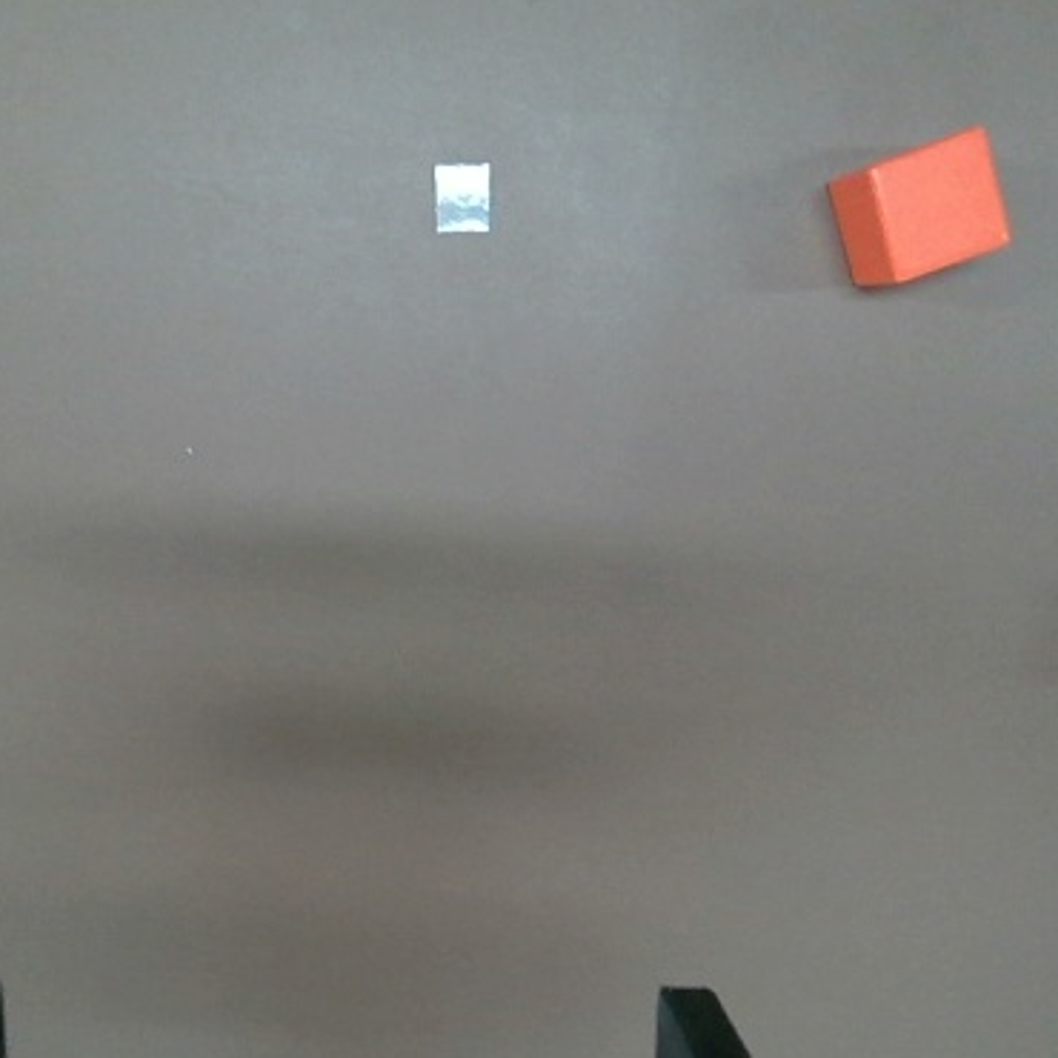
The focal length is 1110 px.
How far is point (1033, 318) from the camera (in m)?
0.506
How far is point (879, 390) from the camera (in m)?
0.516
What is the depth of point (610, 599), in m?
0.544
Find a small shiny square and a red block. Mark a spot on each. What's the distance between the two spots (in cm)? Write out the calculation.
Small shiny square: at (461, 187), depth ≈ 49.7 cm
Red block: at (925, 210), depth ≈ 45.2 cm
Difference across the image ≈ 19.0 cm
Depth difference = 49.7 − 45.2 = 4.5 cm
Distance = √(difference across the image² + depth difference²) = √(19.0² + 4.5²) = 19.5 cm
